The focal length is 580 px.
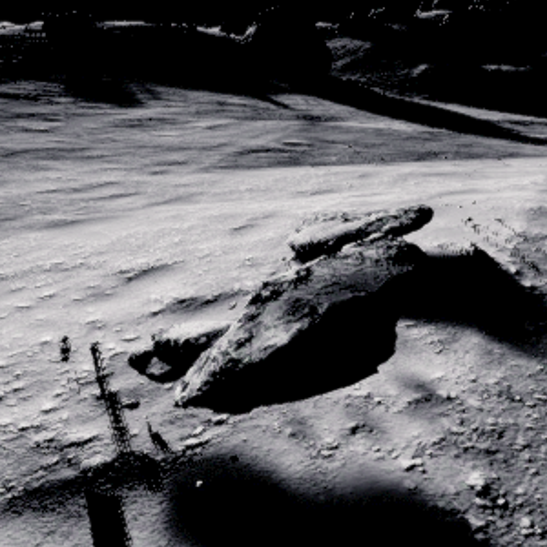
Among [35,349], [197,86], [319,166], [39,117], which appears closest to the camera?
[35,349]

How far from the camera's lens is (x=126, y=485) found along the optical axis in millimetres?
2551

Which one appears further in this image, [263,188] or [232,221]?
[263,188]

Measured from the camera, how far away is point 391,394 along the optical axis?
2956 millimetres

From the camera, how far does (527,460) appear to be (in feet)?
8.18

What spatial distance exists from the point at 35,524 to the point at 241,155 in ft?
36.4

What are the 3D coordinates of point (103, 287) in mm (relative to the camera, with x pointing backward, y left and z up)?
(-5035, 1481, -128)

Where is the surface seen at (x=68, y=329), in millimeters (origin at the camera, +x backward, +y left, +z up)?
(-4250, 1513, -416)

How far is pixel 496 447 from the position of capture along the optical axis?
101 inches

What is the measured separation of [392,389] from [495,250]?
6.83ft

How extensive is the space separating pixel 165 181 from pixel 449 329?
802 centimetres

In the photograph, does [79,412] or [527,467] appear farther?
[79,412]

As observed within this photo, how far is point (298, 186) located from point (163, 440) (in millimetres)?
6887

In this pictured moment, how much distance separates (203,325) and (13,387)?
4.71 ft

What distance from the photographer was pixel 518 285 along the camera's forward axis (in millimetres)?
4028

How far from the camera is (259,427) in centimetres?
284

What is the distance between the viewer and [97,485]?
2576 mm

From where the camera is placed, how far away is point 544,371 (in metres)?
3.11

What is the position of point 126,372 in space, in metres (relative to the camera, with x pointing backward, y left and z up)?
(-3.52, 0.90, -0.61)

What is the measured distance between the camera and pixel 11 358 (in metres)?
3.92

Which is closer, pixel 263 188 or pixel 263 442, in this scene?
pixel 263 442

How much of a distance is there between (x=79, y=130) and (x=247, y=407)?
1524cm

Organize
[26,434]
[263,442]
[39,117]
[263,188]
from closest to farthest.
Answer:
[263,442], [26,434], [263,188], [39,117]
